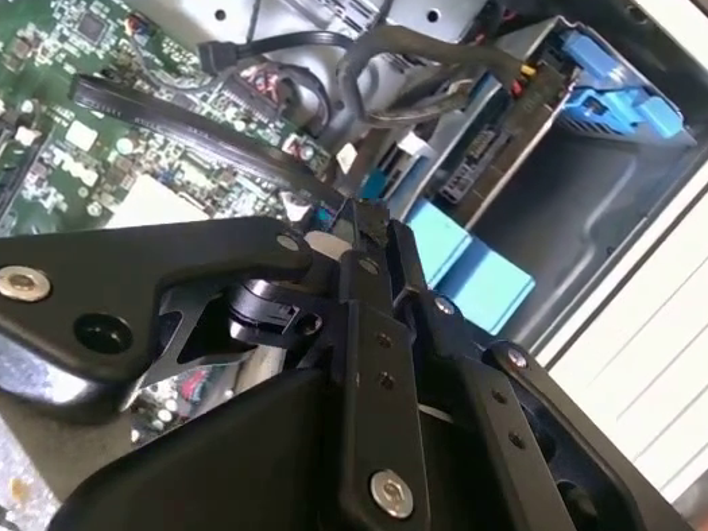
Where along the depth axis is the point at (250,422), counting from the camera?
7 cm
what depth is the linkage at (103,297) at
7 cm
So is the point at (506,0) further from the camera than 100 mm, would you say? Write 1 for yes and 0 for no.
1
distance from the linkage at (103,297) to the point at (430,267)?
13 cm
